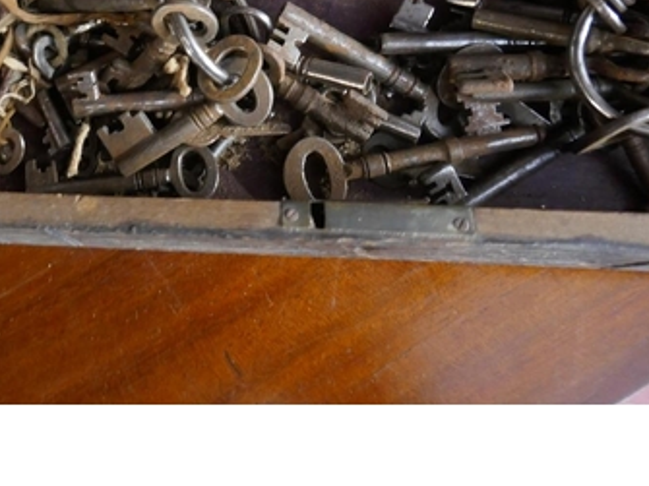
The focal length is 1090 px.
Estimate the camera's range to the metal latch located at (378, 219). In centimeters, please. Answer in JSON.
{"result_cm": 32.1}
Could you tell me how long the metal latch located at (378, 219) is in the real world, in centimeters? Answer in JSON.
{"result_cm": 5.7}
